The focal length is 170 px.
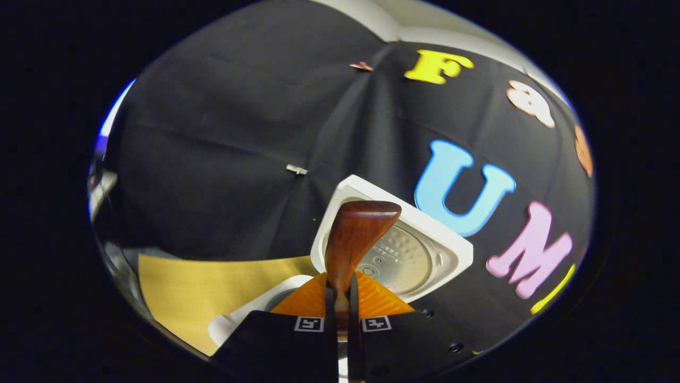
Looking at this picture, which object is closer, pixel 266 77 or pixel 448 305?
pixel 448 305

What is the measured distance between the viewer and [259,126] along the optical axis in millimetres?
673

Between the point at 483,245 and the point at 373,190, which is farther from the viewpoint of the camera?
the point at 483,245

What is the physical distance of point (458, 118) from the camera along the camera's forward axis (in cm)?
51.9

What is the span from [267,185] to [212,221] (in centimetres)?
37.0

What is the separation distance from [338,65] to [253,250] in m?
1.376

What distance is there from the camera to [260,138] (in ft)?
2.297

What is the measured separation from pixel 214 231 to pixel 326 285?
88.9cm

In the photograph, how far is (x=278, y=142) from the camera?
0.769 metres

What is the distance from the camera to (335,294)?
0.326 ft

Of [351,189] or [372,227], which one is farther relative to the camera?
[351,189]

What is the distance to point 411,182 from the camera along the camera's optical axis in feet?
2.139

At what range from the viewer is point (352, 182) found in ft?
0.850

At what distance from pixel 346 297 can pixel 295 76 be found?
97.1 cm

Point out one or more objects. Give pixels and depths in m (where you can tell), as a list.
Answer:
- wooden spoon [356,236]: 0.092 m
- open lid [404,258]

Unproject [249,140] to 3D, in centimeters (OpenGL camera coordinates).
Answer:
(-42.4, 28.2, -67.2)

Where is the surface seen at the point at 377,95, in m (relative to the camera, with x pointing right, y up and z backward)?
(0.190, 0.584, -0.736)

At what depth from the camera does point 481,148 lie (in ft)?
1.546
